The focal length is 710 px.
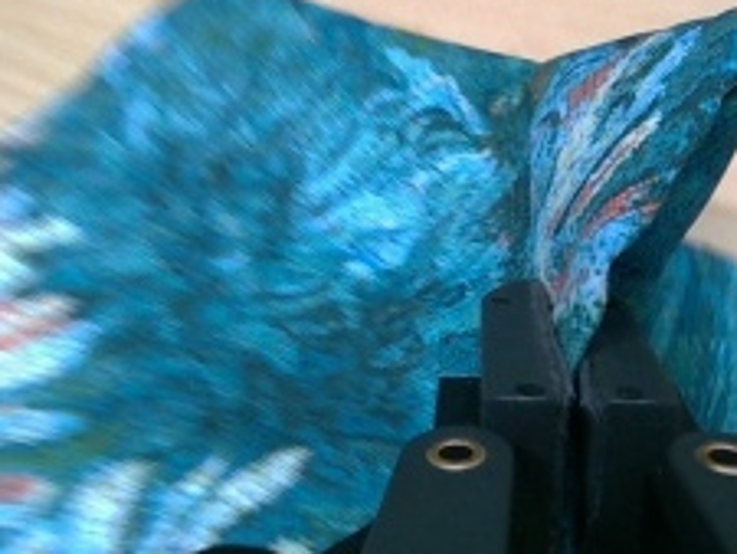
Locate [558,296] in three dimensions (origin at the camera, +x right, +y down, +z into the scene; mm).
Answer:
(27, 3, 97)

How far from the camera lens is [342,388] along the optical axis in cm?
14.0

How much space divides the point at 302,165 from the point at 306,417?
63 mm

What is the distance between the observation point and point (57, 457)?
0.14 m

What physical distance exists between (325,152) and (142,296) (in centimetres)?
5.1

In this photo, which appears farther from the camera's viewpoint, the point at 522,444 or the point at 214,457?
the point at 214,457

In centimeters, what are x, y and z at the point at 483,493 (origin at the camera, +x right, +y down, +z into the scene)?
(1.0, 1.9, 6.3)

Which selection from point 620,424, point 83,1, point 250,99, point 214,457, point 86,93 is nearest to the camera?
point 620,424

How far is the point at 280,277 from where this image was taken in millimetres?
157

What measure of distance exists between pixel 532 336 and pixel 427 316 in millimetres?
49

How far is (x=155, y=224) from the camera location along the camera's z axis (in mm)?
172

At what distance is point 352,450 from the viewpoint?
125mm

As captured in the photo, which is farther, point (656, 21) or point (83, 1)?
point (83, 1)

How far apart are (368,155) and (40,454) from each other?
0.294 ft

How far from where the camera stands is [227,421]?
14.1cm

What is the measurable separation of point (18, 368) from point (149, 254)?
1.35 inches

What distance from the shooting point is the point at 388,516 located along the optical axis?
0.198ft

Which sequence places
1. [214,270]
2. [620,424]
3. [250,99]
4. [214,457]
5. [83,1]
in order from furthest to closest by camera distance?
[83,1] > [250,99] > [214,270] > [214,457] > [620,424]

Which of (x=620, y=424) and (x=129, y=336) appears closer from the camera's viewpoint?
(x=620, y=424)

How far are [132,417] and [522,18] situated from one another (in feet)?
0.52

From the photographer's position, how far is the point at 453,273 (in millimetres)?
143

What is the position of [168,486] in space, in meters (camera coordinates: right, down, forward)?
(-0.036, 0.038, 0.136)

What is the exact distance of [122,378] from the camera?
0.15m
